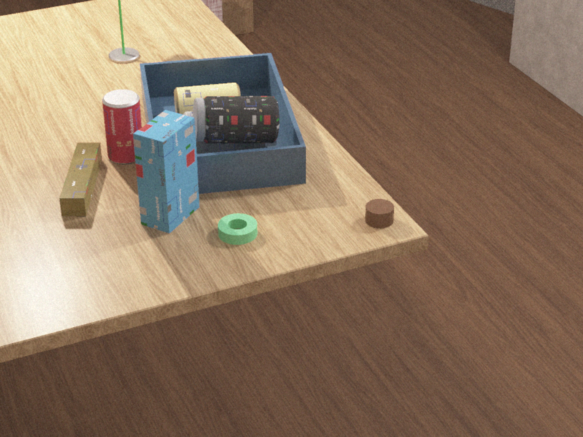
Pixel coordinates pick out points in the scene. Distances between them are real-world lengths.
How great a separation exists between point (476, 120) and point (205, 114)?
207.1 centimetres

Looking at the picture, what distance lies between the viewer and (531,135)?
3945mm

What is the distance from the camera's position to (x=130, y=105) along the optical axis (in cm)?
215.3

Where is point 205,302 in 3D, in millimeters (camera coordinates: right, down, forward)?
(-132, 130, 1896)

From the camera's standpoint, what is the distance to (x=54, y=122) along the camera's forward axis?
7.704 feet

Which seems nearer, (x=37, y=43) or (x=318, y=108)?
(x=37, y=43)

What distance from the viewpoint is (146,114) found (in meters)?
2.305

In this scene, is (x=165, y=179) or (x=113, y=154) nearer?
(x=165, y=179)

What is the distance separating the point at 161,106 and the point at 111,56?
0.249 m

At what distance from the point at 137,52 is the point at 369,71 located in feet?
6.091

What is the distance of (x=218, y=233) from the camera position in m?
2.019

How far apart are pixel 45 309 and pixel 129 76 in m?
0.784

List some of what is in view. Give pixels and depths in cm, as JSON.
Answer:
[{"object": "can", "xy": [121, 124], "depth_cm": 216.6}]

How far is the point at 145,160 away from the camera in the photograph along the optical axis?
1969 millimetres

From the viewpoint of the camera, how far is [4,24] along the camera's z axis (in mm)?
2733

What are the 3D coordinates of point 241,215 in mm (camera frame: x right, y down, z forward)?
(-83, -4, 2034)

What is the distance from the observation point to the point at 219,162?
2102 millimetres

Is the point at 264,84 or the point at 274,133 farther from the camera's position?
the point at 264,84
